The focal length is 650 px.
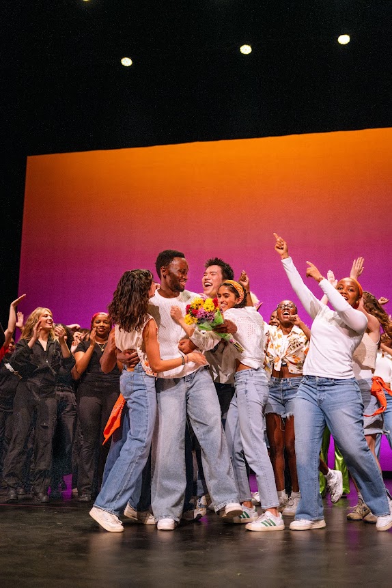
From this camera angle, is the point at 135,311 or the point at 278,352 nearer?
the point at 135,311

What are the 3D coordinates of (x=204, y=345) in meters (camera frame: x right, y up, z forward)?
(0.05, -0.31, 3.95)

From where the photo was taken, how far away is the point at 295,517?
3.91 metres

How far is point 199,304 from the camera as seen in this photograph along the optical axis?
12.5ft

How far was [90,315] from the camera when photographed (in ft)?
27.4

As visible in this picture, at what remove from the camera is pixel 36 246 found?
8617 millimetres

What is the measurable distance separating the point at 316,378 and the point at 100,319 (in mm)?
2411

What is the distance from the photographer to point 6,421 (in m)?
5.77

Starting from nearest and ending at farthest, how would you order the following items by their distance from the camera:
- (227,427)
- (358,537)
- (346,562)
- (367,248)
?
(346,562) < (358,537) < (227,427) < (367,248)

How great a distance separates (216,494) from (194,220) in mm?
4613

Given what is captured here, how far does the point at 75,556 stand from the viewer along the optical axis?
123 inches

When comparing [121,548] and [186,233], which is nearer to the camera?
[121,548]

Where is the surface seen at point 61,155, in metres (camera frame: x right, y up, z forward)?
(-1.78, 1.84, 8.66)

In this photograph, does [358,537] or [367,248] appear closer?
[358,537]

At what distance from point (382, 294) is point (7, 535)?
517cm

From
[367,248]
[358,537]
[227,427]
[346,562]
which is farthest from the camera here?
[367,248]

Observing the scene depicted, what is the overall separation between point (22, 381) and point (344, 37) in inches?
188

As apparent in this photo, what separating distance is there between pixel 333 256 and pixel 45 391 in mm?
3744

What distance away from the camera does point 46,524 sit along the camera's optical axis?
157 inches

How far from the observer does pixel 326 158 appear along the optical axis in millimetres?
7691

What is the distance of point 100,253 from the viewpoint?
330 inches

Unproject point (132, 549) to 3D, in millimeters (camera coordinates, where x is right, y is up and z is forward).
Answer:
(-320, -1293, 3311)

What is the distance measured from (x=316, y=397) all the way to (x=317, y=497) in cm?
59
